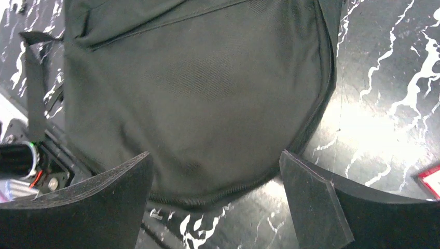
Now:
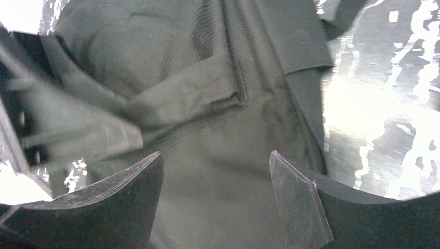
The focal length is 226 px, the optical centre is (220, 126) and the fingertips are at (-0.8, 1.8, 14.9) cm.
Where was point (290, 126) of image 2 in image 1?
[307, 19]
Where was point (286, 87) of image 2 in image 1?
out of view
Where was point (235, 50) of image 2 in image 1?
out of view
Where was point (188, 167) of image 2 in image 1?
[193, 53]
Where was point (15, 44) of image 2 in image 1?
out of view
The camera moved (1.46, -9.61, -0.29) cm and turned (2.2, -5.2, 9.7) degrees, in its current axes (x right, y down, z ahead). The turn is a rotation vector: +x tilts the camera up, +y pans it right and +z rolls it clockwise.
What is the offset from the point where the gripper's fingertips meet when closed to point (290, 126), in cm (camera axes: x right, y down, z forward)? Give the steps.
In image 1: (307, 19)
Lens distortion: small
Without the rotation = (307, 19) rotated by (-2.2, 5.2, -9.7) degrees = (310, 11)
Disparity in y = 11 - 126 = -115 px
Pixels from centre = 11 - 126 = -115 px
Depth = (focal length * move down - pixels from centre * move ahead) / disparity = (226 * (-9.61) - (-115) * (-0.29)) / (-115) = (-2171.86 - 33.35) / (-115) = -2205.21 / (-115) = 19.2 cm
Right of the camera = (x - centre x) * depth / focal length = (290 - 220) * 19.2 / 226 = 5.9 cm
Down from the camera = (y - centre y) * depth / focal length = (126 - 126) * 19.2 / 226 = 0.0 cm
Offset = (right, down, depth) - fingertips = (5.9, 0.0, 19.2) - (-0.8, 1.8, 14.9) = (6.7, -1.8, 4.3) cm
Between the fingers? no
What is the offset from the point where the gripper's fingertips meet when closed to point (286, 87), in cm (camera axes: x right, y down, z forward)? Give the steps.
In image 1: out of view, so can't triangulate
Depth by eye: about 19.1 cm
Right of the camera = (x - centre x) * depth / focal length = (286 - 220) * 19.1 / 226 = 5.6 cm
Down from the camera = (y - centre y) * depth / focal length = (87 - 126) * 19.1 / 226 = -3.3 cm
Offset = (right, down, depth) - fingertips = (5.6, -3.3, 19.1) - (-0.8, 1.8, 14.9) = (6.4, -5.1, 4.2) cm
Between the fingers? no
